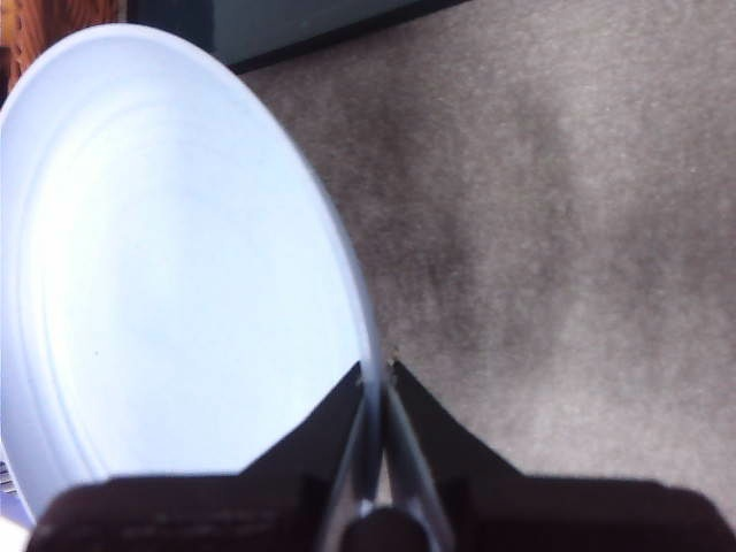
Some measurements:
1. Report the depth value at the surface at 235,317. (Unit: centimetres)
Maybe 17.6 centimetres.
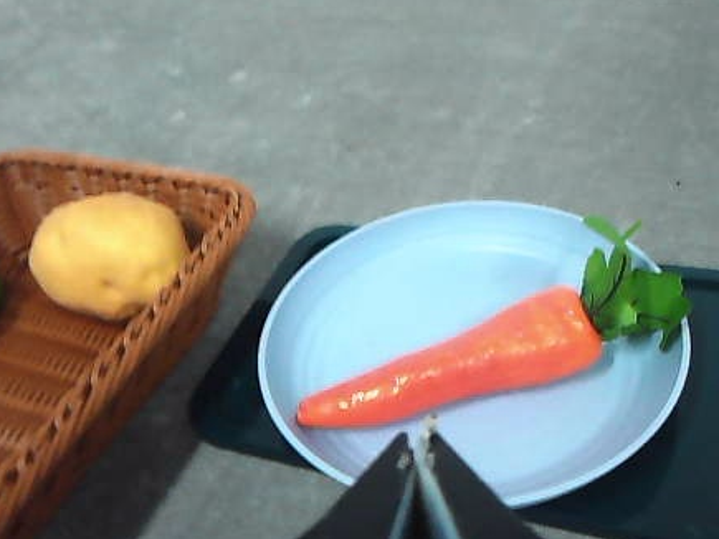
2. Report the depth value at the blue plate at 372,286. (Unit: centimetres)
Maybe 40.3 centimetres.
